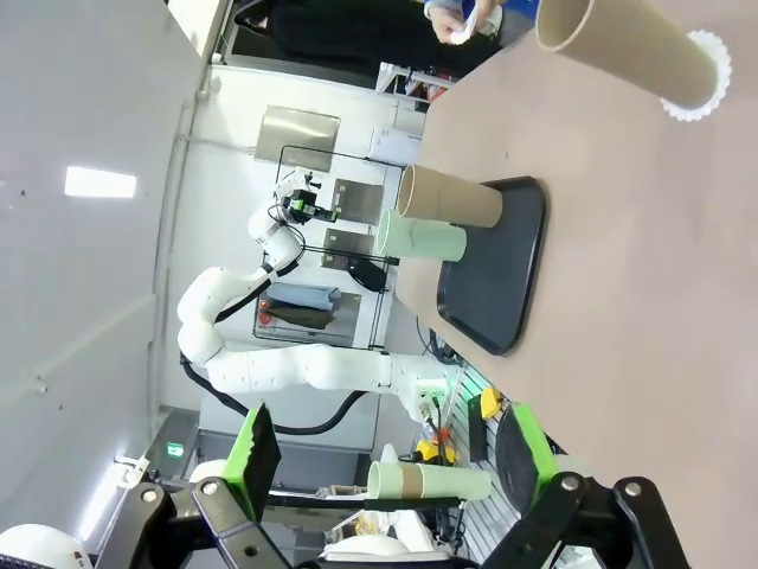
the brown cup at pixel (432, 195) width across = 69 millimeters
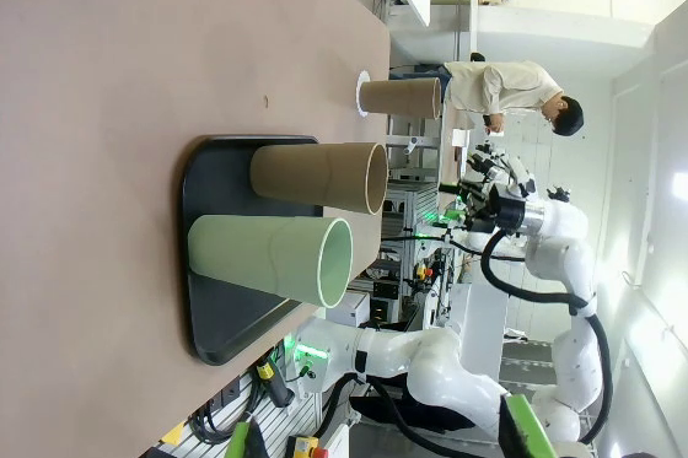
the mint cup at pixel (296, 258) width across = 71 millimeters
